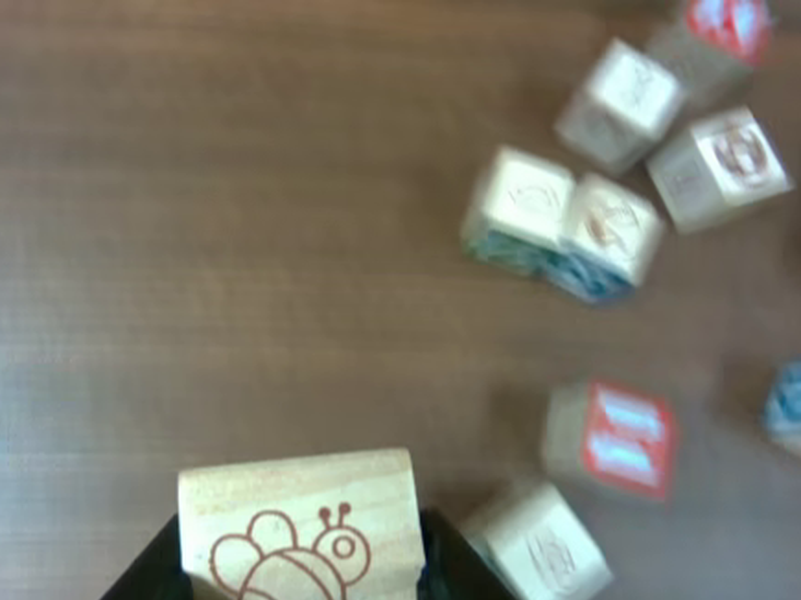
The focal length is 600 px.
1. Edge to edge, how wide is the plain engraved cube located at (625, 107) in centimeters?
4
2. Tell which is farther away: the plain engraved cube located at (625, 107) or the drawn bee located at (288, 580).
plain engraved cube
3. How far apart, point to point, are the plain engraved cube located at (625, 107) and the drawn bee located at (288, 580) in centimeters?
24
